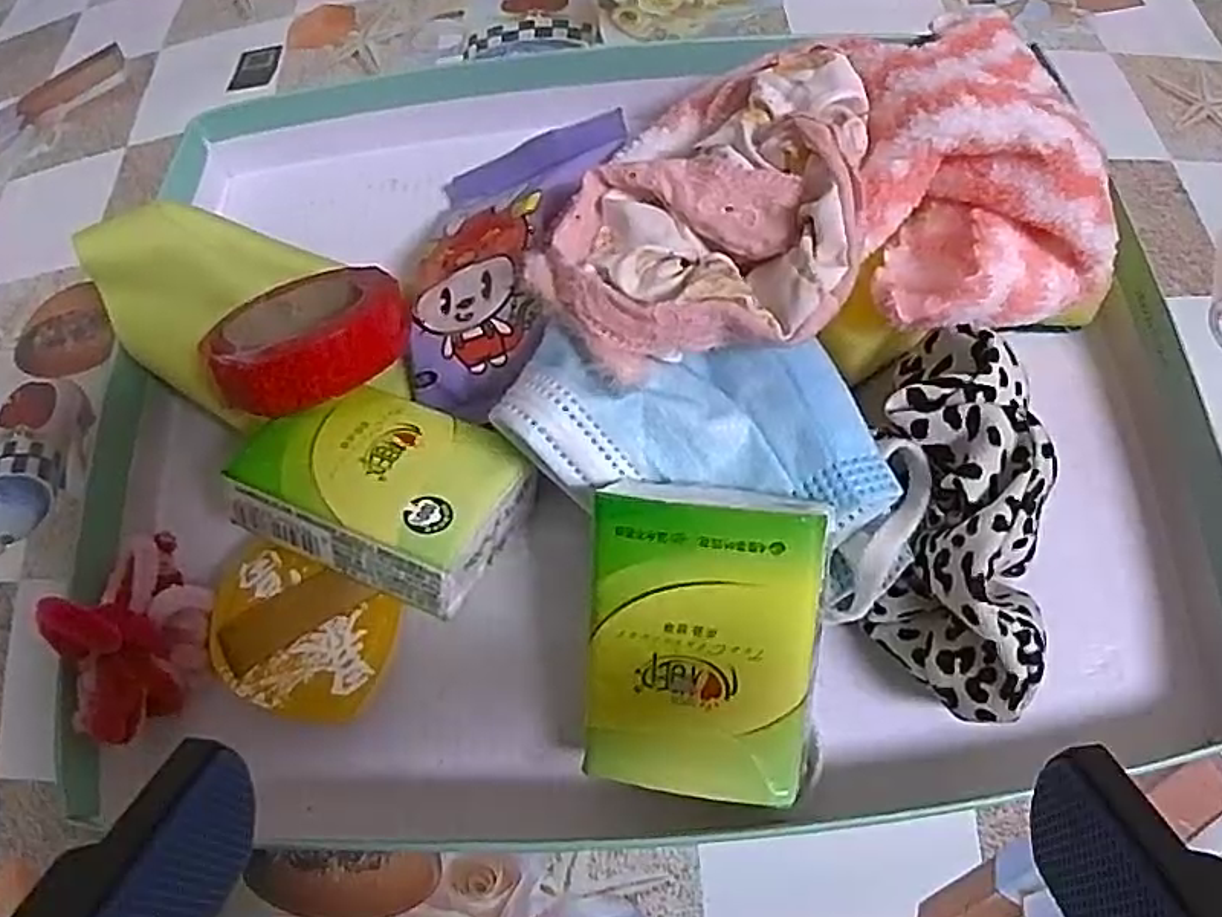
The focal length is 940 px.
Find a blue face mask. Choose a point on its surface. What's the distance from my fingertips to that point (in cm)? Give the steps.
Where the fingertips would meet: at (642, 731), depth ≈ 12.9 cm
Blue face mask: at (749, 419), depth ≈ 20.3 cm
Forward = object depth − fingertip depth = 20.3 − 12.9 = 7.4 cm
Right of the fingertips ≈ 2.4 cm
Down from the fingertips ≈ -4.8 cm
Distance = √(forward² + right² + down²) = √(7.4² + 2.4² + (-4.8)²) = 9.1 cm
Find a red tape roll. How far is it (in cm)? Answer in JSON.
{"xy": [290, 350], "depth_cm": 21.4}
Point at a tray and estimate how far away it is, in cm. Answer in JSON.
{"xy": [468, 749], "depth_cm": 21.7}
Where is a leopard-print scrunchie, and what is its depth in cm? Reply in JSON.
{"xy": [961, 619], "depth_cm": 17.6}
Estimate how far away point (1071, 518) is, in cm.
23.2
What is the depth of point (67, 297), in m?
0.293
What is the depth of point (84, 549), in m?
0.216
